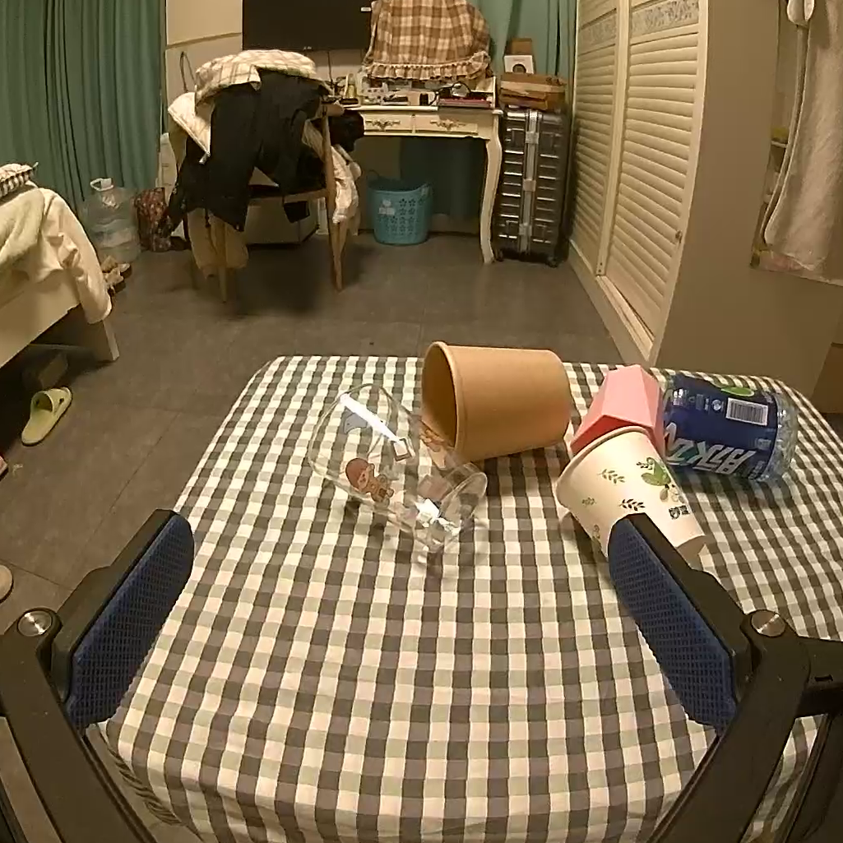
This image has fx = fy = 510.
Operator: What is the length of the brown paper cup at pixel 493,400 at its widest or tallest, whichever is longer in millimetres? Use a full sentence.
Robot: In real life, the brown paper cup at pixel 493,400 is about 111 mm long.
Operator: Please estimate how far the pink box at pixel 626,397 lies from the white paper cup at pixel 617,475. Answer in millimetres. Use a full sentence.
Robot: Taking depth into account, the pink box at pixel 626,397 and the white paper cup at pixel 617,475 are 89 mm apart.
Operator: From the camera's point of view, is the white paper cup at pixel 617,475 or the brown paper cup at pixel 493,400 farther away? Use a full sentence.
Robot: Between the brown paper cup at pixel 493,400 and the white paper cup at pixel 617,475, the more distant from the lens is the brown paper cup.
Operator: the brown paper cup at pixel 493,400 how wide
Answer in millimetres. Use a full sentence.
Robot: From the image, the width of the brown paper cup at pixel 493,400 is estimated at 73 mm.
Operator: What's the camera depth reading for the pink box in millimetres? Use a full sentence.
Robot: The camera is separated from the pink box by 330 mm.
